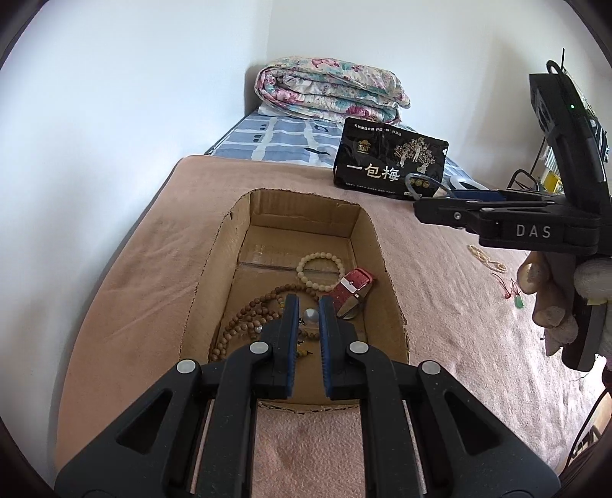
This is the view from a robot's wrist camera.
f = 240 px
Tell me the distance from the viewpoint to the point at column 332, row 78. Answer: 863 millimeters.
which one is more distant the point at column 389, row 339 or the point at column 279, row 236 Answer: The point at column 279, row 236.
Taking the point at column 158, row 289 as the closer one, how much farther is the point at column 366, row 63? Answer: 918 millimeters.
